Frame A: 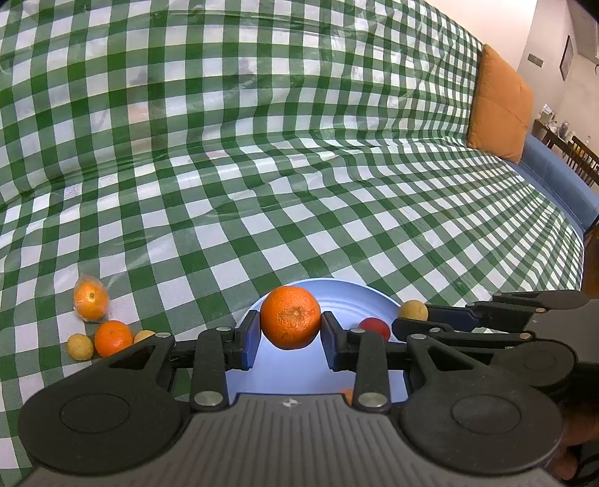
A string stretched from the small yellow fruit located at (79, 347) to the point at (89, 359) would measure 17 mm.
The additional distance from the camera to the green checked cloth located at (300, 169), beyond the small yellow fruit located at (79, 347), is 256 mm.
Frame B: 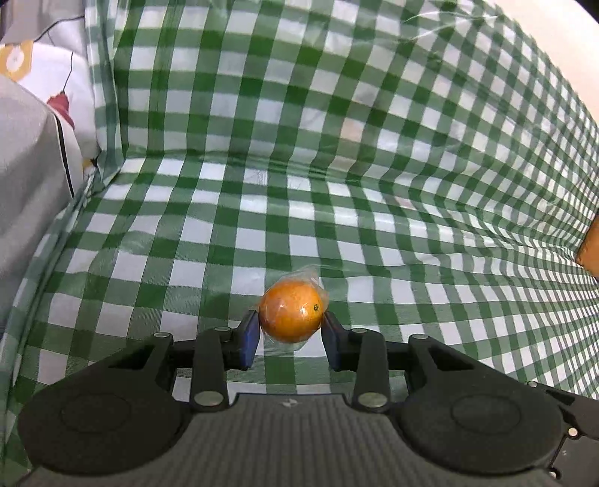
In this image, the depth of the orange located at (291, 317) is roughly 138 mm.
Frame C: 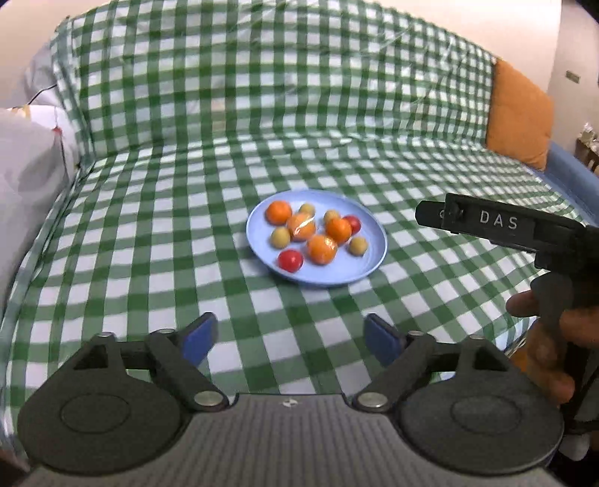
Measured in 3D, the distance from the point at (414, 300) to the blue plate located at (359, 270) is 85 mm.
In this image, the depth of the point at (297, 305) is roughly 318 mm.
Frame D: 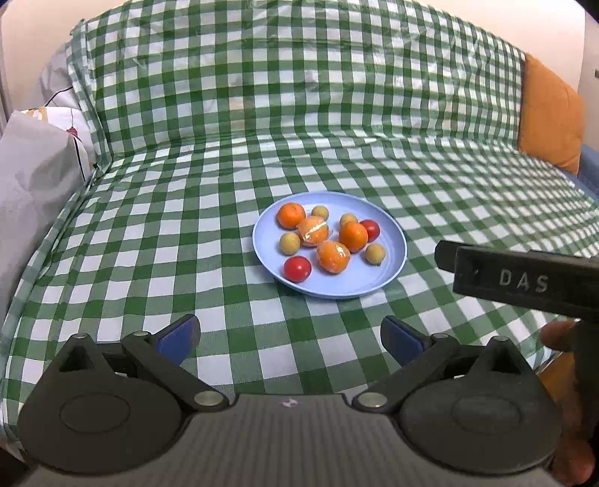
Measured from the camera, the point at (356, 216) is 390 mm away.
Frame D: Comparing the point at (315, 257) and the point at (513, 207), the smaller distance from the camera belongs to the point at (315, 257).
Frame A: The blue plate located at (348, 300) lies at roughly 279 mm from the camera.
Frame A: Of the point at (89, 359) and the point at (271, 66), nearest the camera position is the point at (89, 359).
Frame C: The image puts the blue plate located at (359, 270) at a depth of 366 mm.
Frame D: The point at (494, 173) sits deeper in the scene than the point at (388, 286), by 266 mm.
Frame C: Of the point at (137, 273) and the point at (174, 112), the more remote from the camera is the point at (174, 112).
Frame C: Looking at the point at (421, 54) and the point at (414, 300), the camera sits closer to the point at (414, 300).
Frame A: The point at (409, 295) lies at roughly 318 mm from the camera.
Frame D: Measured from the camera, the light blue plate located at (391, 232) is 366 mm away.
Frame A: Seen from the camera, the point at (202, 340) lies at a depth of 89 mm.
